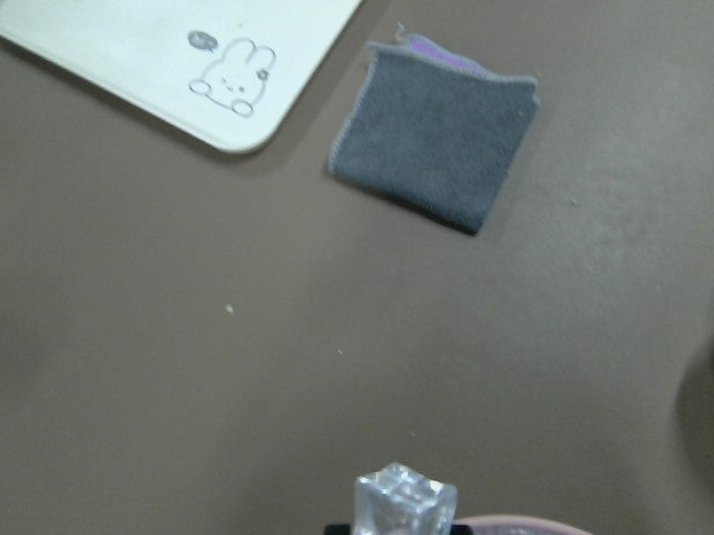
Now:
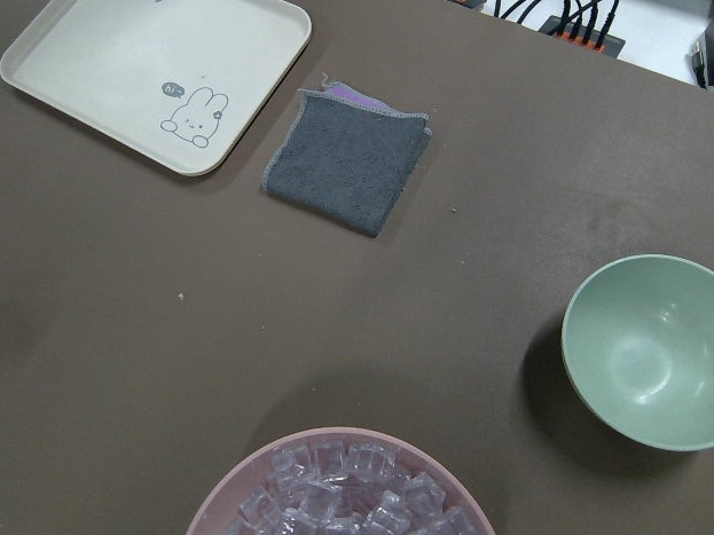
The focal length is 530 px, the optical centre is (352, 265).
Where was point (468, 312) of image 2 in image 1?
[601, 332]
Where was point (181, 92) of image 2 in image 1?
[213, 44]
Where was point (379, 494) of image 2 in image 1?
out of view
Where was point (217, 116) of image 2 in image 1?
[262, 76]
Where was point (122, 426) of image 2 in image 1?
[160, 480]
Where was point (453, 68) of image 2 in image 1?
[559, 21]
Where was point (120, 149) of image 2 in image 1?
[138, 116]
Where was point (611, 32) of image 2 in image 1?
out of view
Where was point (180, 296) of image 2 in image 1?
[228, 309]
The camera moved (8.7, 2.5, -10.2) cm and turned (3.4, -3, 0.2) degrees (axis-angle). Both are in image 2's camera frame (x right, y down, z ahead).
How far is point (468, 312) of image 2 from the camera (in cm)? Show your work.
Same point in image 1: (601, 332)
Lens distortion: small
Without the rotation = (601, 332) rotated by (-3.4, 3, -0.2) degrees = (639, 366)
Disparity in x = 639 - 468 = 171 px
Pixels from centre = 639 - 352 = 287 px
Depth = (focal length * move right - pixels from centre * move ahead) / disparity = (530 * 8.7 - 287 * (-10.2)) / 171 = (4611 - (-2927.4)) / 171 = 7538.4 / 171 = 44.1 cm
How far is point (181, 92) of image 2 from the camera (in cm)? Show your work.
Same point in image 1: (213, 44)
Lens distortion: small
Without the rotation = (213, 44) rotated by (-3.4, 3, -0.2) degrees = (244, 83)
Disparity in x = 244 - 181 = 63 px
Pixels from centre = 244 - 352 = -108 px
Depth = (focal length * move right - pixels from centre * move ahead) / disparity = (530 * 8.7 - (-108) * (-10.2)) / 63 = (4611 - 1101.6) / 63 = 3509.4 / 63 = 55.7 cm
